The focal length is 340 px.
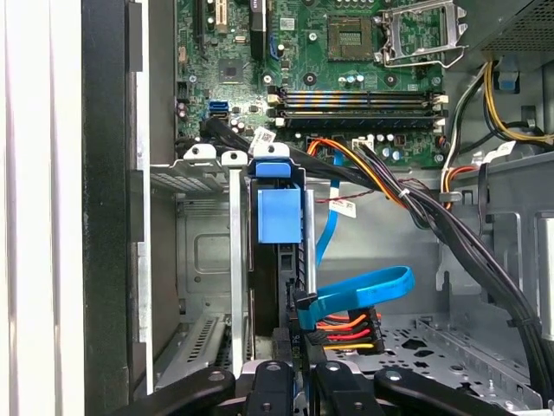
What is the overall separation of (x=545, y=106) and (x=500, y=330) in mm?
228

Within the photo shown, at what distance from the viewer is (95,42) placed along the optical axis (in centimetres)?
14.6

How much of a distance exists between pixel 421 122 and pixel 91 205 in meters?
0.265

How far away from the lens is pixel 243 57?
0.308 meters

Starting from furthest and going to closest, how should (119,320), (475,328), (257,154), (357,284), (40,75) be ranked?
(40,75) > (475,328) > (357,284) > (257,154) > (119,320)

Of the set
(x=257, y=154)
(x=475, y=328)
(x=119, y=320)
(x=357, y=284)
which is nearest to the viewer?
(x=119, y=320)

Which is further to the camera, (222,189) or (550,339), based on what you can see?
(222,189)

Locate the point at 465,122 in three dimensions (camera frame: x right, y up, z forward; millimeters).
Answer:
(182, 87, 326)

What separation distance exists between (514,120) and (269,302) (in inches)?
12.38

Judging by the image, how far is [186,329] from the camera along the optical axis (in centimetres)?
29.5

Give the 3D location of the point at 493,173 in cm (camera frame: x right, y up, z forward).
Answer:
(16.1, 2.9, 25.1)

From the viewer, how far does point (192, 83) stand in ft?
0.995

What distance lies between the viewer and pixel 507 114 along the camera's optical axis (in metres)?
0.330

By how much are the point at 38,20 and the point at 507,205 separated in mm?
432

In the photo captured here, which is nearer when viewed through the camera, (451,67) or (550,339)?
(550,339)

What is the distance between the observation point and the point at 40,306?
31.0cm

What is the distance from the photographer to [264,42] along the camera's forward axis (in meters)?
0.259

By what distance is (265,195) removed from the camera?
6.50 inches

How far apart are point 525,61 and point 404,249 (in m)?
0.203

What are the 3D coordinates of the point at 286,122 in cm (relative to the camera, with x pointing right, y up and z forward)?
(0.9, 7.6, 28.9)

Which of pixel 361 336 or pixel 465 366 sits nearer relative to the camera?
pixel 361 336

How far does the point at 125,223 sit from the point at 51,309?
0.232 m

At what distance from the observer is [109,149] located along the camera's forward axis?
0.476 ft
